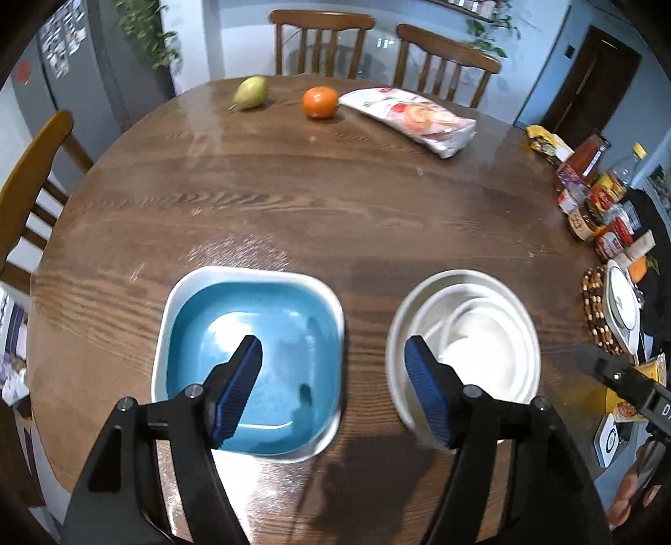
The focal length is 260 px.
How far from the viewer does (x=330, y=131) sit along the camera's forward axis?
0.347 metres

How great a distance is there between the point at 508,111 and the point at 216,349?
1.776 m

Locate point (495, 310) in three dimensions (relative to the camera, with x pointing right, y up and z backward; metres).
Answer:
(0.125, -0.029, -0.173)

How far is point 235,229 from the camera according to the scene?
0.250 m

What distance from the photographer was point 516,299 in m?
0.182

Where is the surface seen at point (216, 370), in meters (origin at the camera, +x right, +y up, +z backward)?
(-0.046, -0.036, -0.085)

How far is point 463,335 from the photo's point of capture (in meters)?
0.169

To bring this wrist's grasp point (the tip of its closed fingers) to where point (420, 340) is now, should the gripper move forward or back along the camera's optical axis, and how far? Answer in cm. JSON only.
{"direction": "back", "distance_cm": 2.2}

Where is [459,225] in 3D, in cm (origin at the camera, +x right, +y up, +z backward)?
(15.0, 6.0, -28.7)

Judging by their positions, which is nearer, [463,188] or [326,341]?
[326,341]

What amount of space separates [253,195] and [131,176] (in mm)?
228

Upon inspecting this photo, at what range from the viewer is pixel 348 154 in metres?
0.324

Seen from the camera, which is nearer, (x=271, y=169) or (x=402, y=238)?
(x=402, y=238)

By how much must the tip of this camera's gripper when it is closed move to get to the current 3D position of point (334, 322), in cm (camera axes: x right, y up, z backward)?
(-0.1, -0.1, -5.6)

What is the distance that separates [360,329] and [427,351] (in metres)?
0.121

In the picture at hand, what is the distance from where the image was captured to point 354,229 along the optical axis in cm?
26.5

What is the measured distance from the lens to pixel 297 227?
25.9 cm

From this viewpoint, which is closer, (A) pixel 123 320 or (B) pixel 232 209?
(A) pixel 123 320

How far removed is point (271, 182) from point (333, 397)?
0.241 metres

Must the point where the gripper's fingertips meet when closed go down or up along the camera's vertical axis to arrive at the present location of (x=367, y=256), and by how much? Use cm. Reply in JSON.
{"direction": "up", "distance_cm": 5.3}

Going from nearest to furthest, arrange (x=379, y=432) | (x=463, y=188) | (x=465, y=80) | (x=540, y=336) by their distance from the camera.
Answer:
(x=379, y=432) → (x=540, y=336) → (x=463, y=188) → (x=465, y=80)

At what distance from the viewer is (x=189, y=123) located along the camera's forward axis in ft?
1.124

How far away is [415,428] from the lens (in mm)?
134

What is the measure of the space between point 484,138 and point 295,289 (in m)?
0.500

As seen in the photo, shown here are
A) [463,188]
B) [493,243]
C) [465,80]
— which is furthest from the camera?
[465,80]

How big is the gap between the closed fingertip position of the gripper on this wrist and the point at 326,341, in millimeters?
60

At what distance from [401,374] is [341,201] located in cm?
19.9
